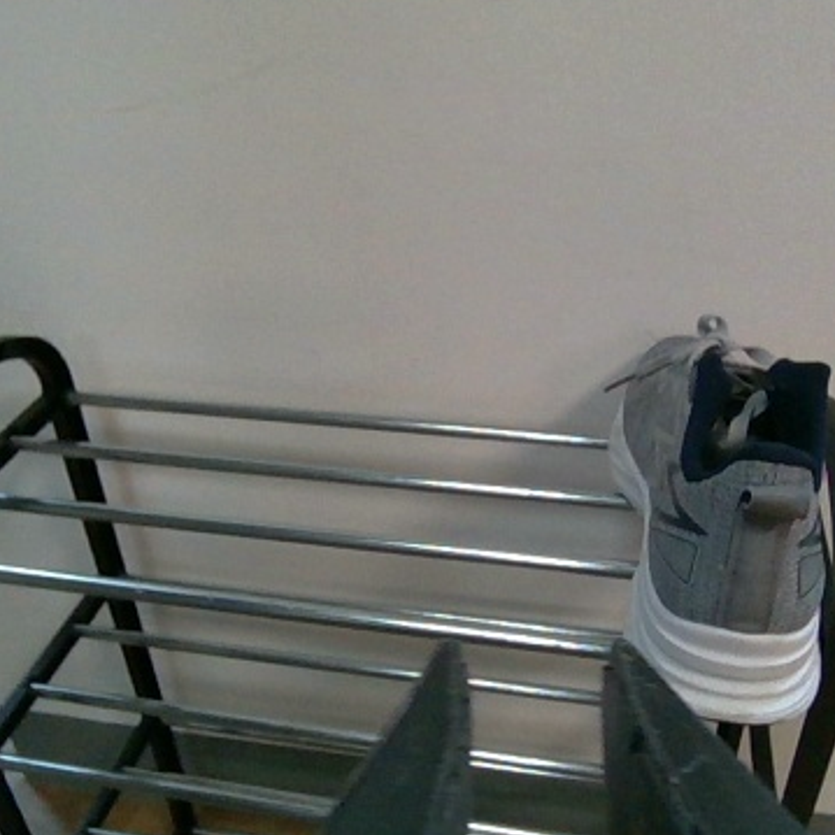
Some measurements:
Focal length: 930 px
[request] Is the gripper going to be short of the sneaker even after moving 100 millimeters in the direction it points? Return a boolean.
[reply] True
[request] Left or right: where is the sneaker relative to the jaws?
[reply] right
